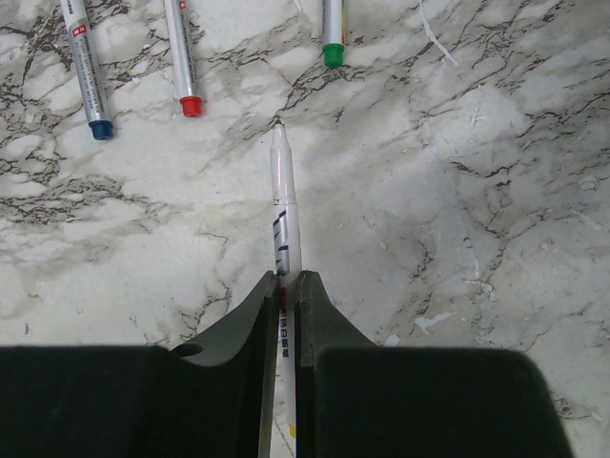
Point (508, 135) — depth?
6.9 in
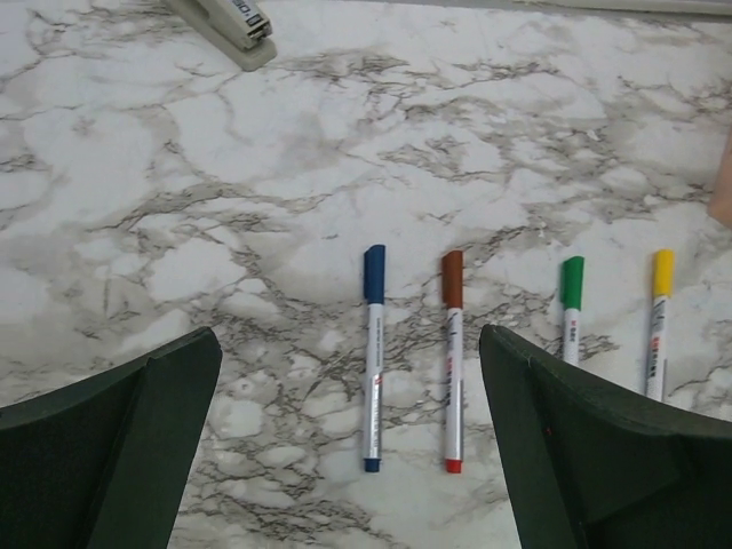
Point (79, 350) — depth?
10.1 in
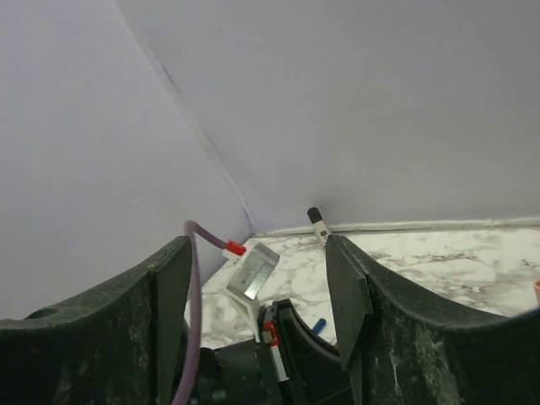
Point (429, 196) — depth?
26.5 in
